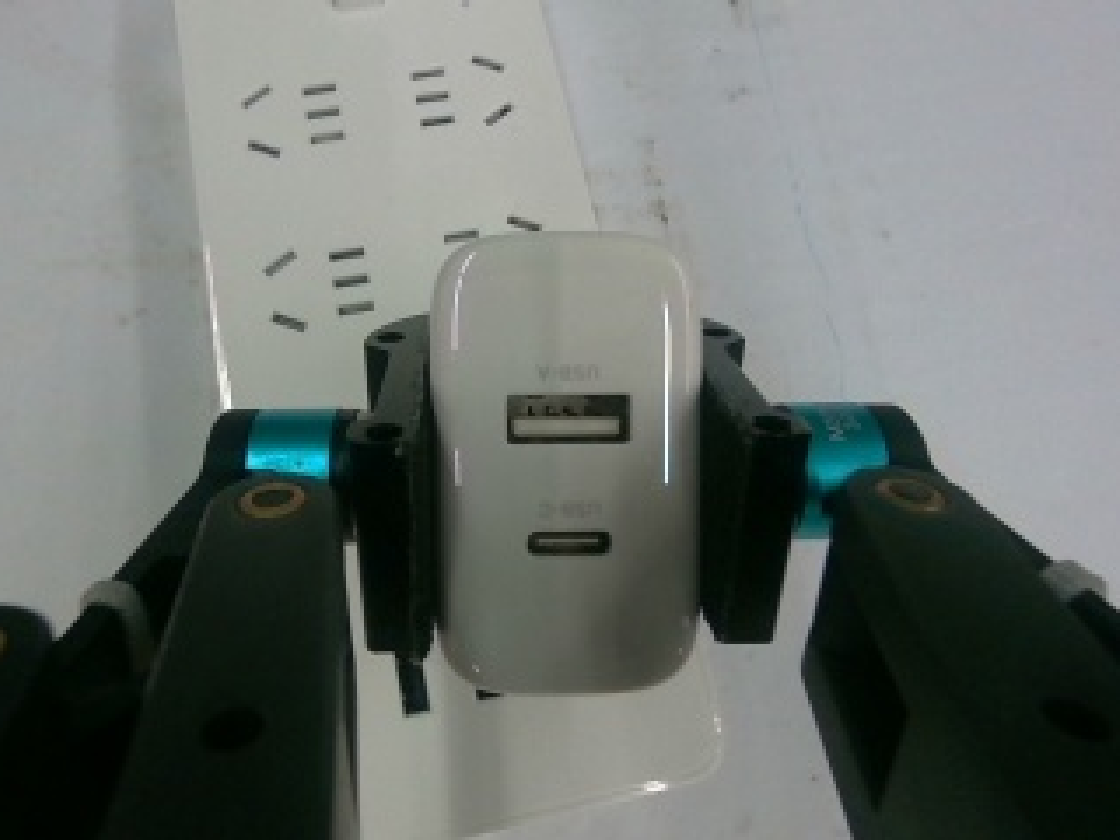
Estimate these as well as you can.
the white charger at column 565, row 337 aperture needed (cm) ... 3
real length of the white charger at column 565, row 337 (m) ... 0.06
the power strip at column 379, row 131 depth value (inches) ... 7
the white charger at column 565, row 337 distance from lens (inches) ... 4
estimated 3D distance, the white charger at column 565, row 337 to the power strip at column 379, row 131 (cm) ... 10
